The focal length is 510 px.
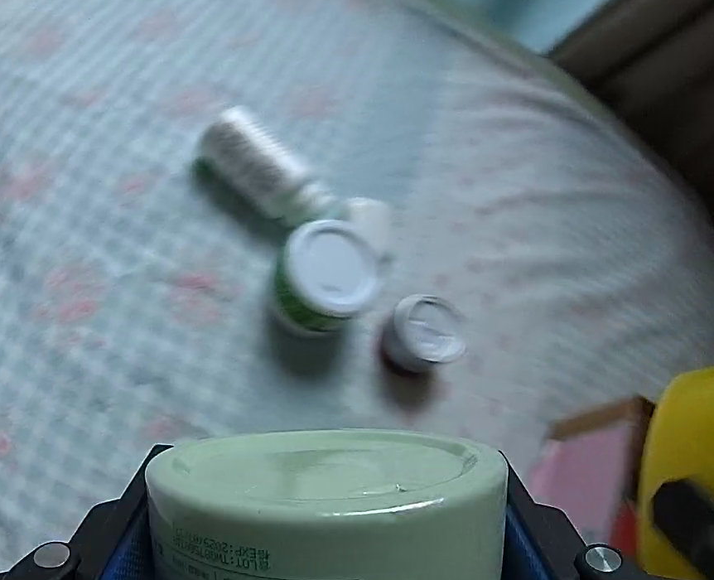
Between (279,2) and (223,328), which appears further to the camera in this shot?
(279,2)

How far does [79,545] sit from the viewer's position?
6.7 centimetres

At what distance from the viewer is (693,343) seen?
55.9cm

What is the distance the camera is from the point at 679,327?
55.6 cm

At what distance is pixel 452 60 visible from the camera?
565mm

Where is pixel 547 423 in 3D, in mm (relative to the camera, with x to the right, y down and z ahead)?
(168, 114, 414)

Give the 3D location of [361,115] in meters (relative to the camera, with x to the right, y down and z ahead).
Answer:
(0.006, -0.167, 0.468)

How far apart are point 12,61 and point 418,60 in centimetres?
42.3

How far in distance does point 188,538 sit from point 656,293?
635 mm

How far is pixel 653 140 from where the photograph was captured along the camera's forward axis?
0.78 meters

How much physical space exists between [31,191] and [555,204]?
50.7 cm

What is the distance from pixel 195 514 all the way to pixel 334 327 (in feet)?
0.93

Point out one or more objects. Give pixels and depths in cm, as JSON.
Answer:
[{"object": "green cream jar", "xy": [326, 549], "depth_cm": 5.6}]

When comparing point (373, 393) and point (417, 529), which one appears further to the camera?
point (373, 393)

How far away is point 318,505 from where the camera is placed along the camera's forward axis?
0.06m

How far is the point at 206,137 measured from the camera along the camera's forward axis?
1.159 ft

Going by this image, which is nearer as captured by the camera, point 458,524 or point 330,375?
point 458,524

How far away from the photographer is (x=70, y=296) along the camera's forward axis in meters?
0.30
